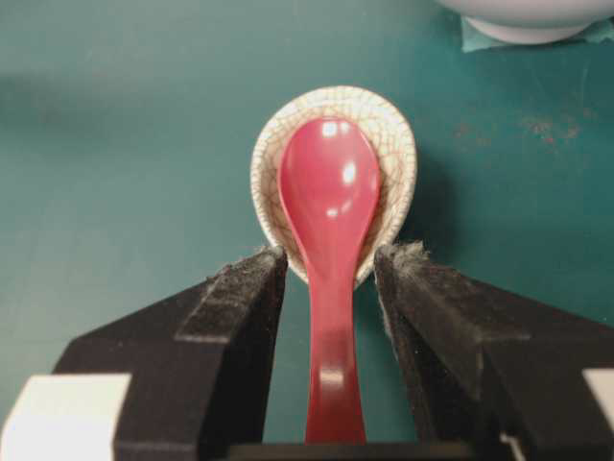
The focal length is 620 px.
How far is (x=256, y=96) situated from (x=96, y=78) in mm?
91

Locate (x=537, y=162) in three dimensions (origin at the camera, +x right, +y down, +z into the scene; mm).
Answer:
(93, -30, 247)

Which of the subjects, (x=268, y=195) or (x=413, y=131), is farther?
(x=413, y=131)

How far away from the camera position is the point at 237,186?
26.9 cm

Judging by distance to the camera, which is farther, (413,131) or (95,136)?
(95,136)

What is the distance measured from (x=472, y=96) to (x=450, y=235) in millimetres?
71

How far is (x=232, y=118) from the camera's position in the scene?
0.29m

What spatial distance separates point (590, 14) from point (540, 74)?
0.04 m

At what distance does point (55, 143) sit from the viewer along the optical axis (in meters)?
0.30

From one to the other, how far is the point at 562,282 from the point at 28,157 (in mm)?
245

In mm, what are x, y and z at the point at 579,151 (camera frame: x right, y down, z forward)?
(110, -35, 247)

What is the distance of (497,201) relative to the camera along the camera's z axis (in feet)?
0.79

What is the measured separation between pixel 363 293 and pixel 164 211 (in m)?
0.10

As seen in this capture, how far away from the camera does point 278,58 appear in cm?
30.6

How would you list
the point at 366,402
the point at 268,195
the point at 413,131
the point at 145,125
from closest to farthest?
the point at 366,402 < the point at 268,195 < the point at 413,131 < the point at 145,125

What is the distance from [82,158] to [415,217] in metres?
0.16

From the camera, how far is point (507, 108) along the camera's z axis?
264mm

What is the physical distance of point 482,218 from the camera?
239 millimetres

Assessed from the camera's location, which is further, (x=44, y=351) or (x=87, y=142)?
(x=87, y=142)

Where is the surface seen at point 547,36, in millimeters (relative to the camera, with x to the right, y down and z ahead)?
(105, -87, 267)

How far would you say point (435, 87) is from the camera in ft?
0.91

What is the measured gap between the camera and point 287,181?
0.24 meters

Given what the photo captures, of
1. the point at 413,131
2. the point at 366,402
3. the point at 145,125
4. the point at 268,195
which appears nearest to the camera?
the point at 366,402
